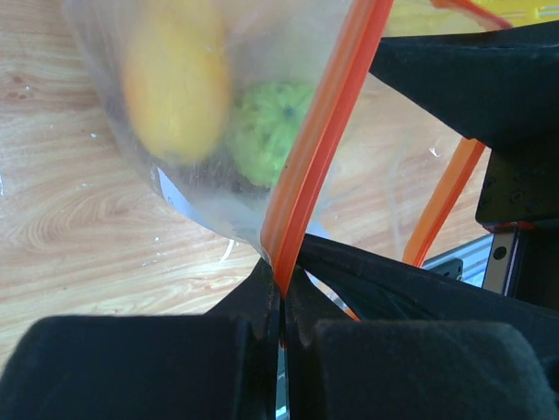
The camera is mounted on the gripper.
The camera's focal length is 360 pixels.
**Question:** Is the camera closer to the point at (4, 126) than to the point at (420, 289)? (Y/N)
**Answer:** N

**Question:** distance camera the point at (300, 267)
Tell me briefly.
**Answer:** Its depth is about 11.9 centimetres.

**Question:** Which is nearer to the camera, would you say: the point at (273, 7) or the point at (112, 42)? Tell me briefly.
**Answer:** The point at (112, 42) is closest.

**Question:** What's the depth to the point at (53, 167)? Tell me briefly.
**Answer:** The camera is 27.4 centimetres from the point at (53, 167).

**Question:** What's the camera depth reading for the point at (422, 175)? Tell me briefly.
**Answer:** Roughly 50.0 centimetres.

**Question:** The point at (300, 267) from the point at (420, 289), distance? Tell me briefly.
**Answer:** About 3.9 centimetres apart.

